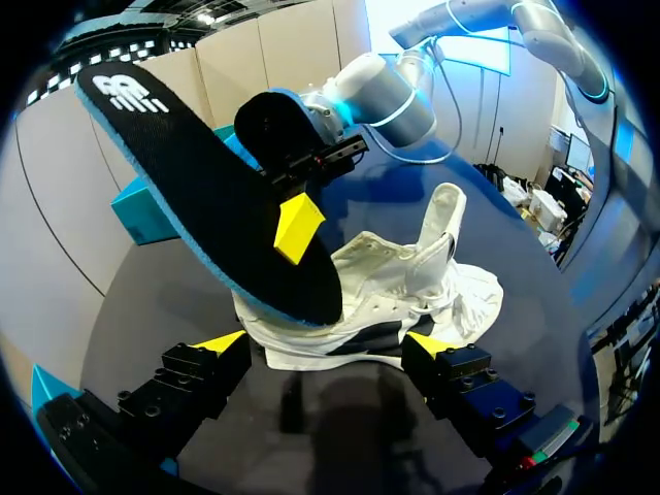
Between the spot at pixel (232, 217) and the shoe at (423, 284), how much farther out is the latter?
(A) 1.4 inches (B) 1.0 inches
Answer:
A
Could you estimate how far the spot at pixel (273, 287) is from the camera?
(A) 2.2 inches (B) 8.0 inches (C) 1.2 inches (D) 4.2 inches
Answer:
D
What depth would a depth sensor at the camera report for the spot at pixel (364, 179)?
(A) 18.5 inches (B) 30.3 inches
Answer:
A
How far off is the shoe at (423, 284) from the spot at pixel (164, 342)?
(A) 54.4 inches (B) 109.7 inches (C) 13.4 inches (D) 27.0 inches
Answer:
C
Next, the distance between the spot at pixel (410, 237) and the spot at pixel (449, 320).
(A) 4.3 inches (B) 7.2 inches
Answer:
B
